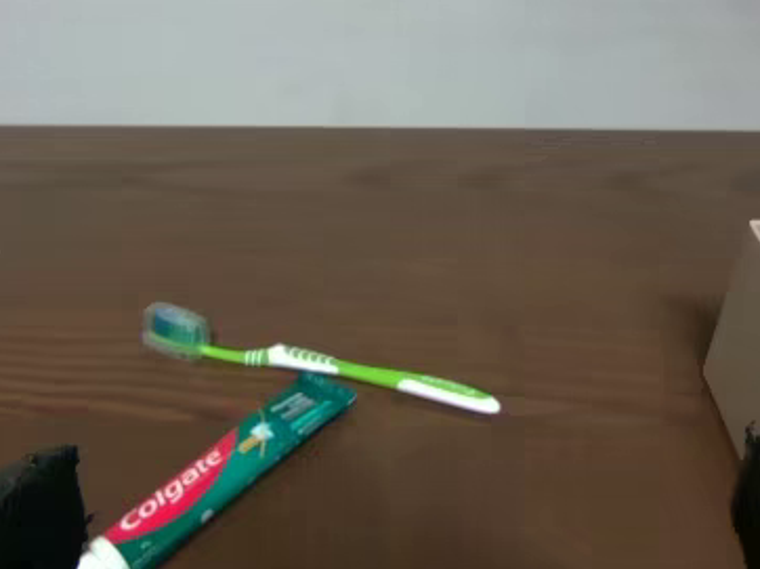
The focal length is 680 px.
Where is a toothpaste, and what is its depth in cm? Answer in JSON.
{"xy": [145, 536], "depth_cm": 25.2}
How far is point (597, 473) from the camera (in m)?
0.30
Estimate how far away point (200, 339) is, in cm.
36.0
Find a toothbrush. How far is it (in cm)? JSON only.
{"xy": [173, 326], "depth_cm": 35.6}
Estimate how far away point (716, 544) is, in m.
0.27
